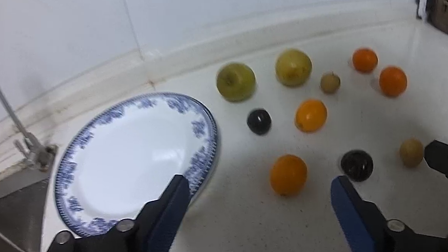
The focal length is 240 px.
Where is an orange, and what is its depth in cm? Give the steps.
Position in the image: (289, 170)
Edge pixels: (288, 154), (288, 195)
Apparent size = 195 − 154 = 41 px
Physical size ≈ 3.4 cm
Depth = focal length × physical size ÷ apparent size = 240 × 3.4 ÷ 41 = 19.9 cm
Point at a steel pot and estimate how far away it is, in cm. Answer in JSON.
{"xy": [445, 15], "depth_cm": 42.8}
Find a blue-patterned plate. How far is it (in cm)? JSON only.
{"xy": [118, 165], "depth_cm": 22.8}
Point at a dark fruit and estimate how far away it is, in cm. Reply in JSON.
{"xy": [358, 165], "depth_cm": 18.5}
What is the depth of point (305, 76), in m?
0.30
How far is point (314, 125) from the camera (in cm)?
23.5
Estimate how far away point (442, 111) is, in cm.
25.1
